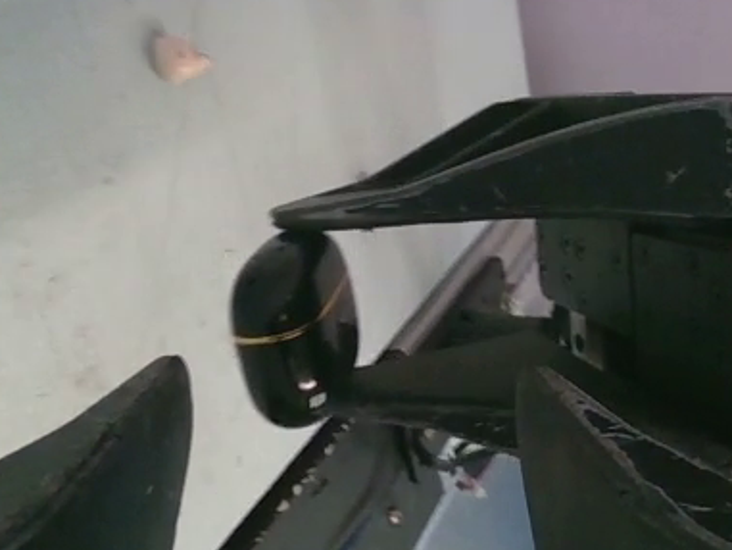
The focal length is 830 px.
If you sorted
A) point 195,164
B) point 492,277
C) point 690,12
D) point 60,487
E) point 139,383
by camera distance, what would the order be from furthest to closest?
point 690,12 > point 492,277 > point 195,164 > point 139,383 > point 60,487

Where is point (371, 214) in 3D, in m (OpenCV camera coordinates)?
(0.001, -0.015, 0.201)

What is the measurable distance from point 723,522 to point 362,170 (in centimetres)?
40.7

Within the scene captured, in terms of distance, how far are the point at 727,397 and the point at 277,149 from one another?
26.6 cm

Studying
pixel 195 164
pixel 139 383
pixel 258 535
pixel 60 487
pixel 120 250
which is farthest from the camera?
pixel 258 535

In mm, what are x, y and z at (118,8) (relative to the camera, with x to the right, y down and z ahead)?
(-93, -100, 309)

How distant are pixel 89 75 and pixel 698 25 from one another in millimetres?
577

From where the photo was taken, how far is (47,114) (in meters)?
0.28

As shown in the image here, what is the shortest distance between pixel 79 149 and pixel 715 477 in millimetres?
254

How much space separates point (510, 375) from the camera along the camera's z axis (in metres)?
0.22

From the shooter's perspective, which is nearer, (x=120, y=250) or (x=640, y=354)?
(x=640, y=354)

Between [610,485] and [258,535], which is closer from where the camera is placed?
[610,485]

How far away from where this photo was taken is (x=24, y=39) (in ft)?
0.89

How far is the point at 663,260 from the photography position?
0.19m

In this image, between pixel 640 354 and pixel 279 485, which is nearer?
pixel 640 354

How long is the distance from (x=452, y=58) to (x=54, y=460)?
0.53 meters

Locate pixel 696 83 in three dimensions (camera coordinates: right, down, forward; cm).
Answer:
(29.1, -16.8, 72.7)

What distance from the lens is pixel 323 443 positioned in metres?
0.44

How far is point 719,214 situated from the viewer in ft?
0.51

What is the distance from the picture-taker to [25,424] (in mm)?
273

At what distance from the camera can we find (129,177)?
31.4cm

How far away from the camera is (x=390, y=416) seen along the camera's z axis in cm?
21.5

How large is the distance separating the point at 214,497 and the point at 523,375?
0.804 ft
